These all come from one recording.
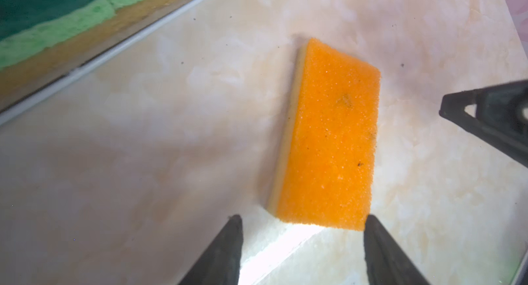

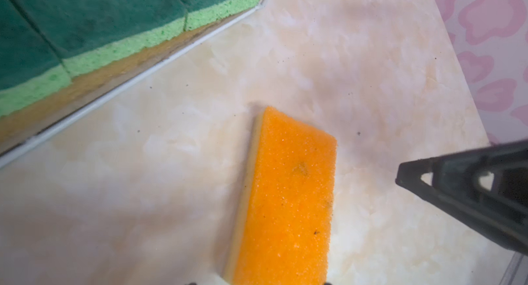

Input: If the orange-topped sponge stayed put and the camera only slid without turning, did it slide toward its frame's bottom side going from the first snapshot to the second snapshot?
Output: no
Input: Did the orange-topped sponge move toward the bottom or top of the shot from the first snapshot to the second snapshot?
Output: bottom
